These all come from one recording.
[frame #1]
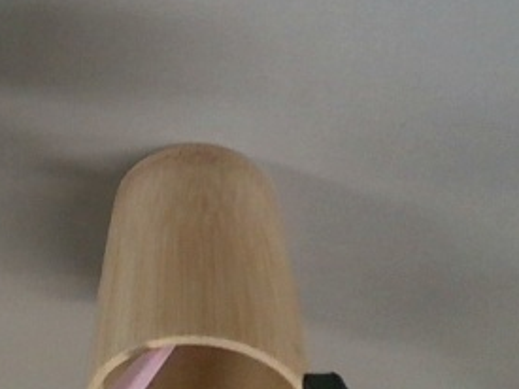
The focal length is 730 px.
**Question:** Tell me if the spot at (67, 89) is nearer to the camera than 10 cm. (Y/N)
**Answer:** N.

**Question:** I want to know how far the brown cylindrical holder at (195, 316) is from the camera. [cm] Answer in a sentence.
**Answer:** The estimated depth of the brown cylindrical holder at (195, 316) from the camera is 23.9 cm.

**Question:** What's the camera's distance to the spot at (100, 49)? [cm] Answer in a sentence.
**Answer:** The range from the camera to the spot at (100, 49) is 30.3 cm.

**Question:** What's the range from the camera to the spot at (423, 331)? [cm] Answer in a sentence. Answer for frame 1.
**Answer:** Along the camera's viewing axis, the spot at (423, 331) is 40.3 cm out.

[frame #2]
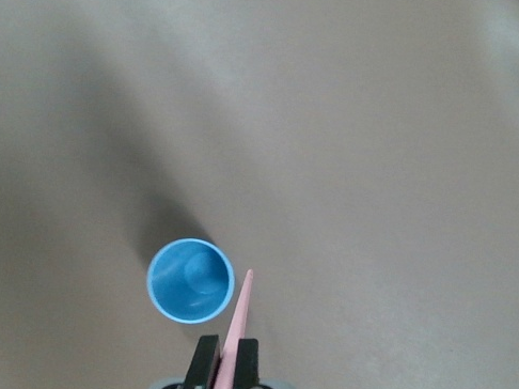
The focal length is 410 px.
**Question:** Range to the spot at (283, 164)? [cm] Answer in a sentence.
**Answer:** The range from the camera to the spot at (283, 164) is 48.9 cm.

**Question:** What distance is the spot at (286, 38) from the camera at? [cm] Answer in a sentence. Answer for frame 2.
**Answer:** The spot at (286, 38) sits 50.7 cm from the camera.

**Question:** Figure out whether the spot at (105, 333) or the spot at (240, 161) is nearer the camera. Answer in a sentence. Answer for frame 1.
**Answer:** Comparing the spot at (240, 161) and the spot at (105, 333), the smaller distance from the camera belongs to the spot at (105, 333).

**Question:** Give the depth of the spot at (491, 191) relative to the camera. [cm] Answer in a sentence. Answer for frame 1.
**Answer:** Measured from the camera, the spot at (491, 191) is 35.7 cm away.

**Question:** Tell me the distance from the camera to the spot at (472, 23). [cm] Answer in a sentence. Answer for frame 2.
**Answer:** The spot at (472, 23) sits 50.4 cm from the camera.

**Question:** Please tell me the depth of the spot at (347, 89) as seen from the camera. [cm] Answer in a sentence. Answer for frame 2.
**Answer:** Measured from the camera, the spot at (347, 89) is 49.8 cm away.

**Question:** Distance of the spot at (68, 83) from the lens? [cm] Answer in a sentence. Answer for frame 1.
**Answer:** The distance between the camera and the spot at (68, 83) comes out to 31.0 cm.

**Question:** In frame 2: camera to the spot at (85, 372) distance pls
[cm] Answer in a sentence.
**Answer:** The spot at (85, 372) sits 46.6 cm from the camera.

